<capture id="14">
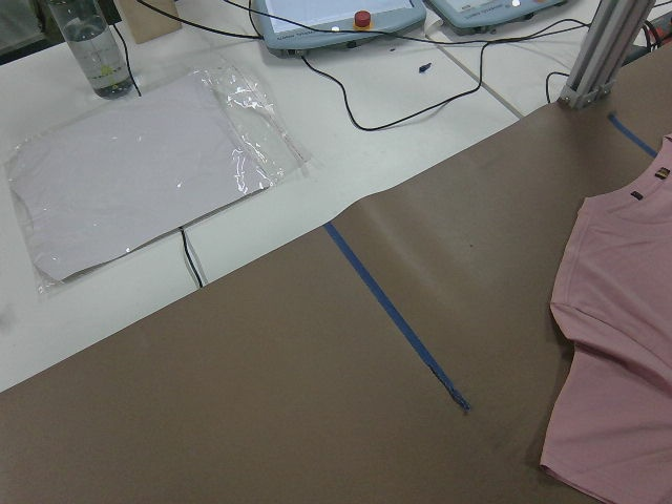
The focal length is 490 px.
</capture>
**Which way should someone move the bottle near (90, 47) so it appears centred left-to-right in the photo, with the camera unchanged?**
Right

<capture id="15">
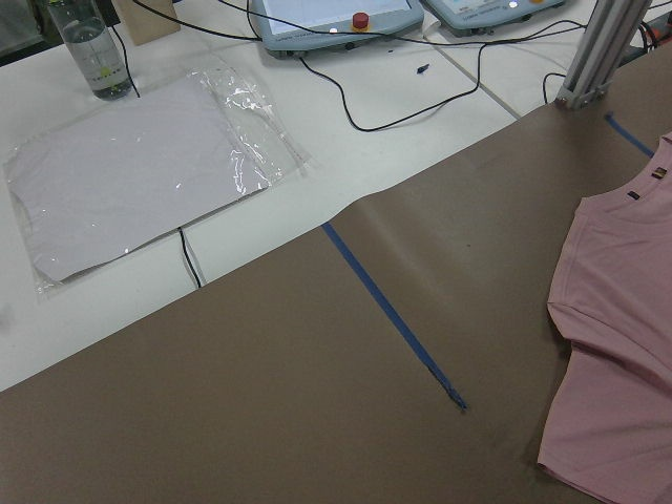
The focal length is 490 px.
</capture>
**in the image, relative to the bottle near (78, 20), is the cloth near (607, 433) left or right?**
Right

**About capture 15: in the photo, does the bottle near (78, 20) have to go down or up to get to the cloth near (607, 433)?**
Down

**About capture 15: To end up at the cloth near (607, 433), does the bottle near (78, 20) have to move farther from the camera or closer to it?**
Closer

